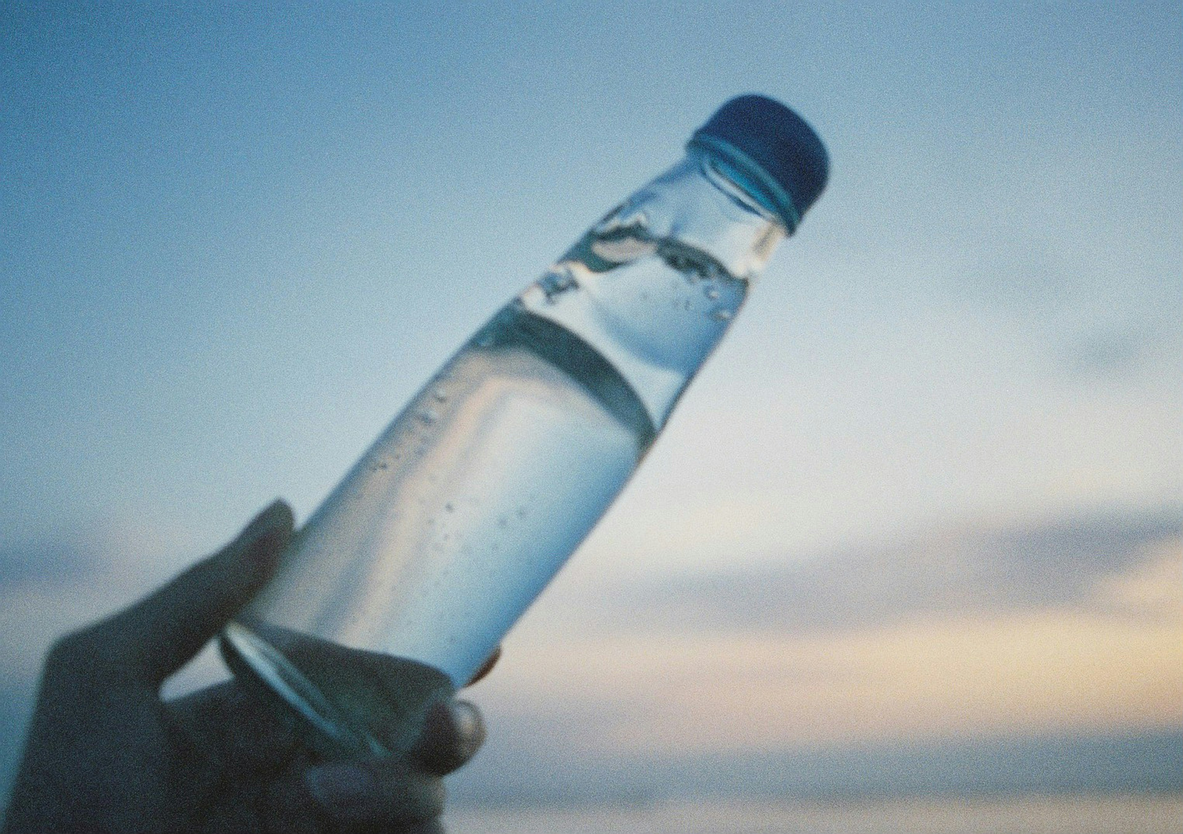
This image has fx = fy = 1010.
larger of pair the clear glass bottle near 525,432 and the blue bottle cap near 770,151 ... The clear glass bottle.
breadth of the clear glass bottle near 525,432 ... 54 mm.
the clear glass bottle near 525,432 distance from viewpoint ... 258 mm.
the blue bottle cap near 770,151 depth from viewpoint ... 264 mm.
